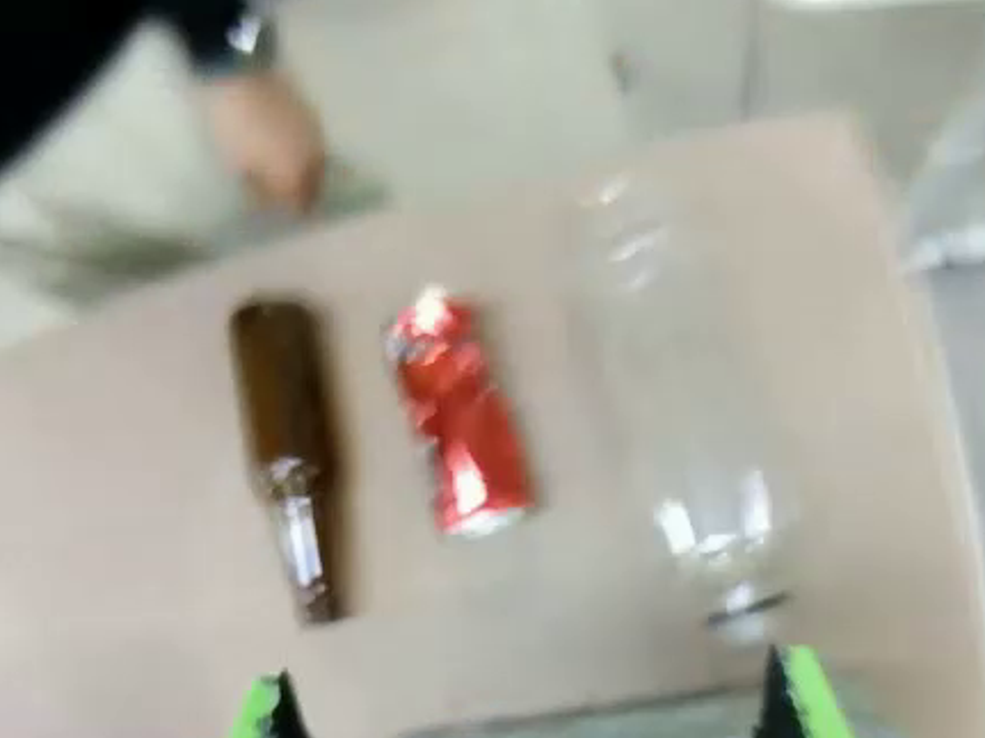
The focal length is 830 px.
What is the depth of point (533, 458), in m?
0.463
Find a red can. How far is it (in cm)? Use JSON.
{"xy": [458, 412], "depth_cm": 42.7}
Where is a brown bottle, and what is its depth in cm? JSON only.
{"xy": [270, 332], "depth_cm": 45.7}
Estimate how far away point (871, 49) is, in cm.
117.1
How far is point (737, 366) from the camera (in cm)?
43.9
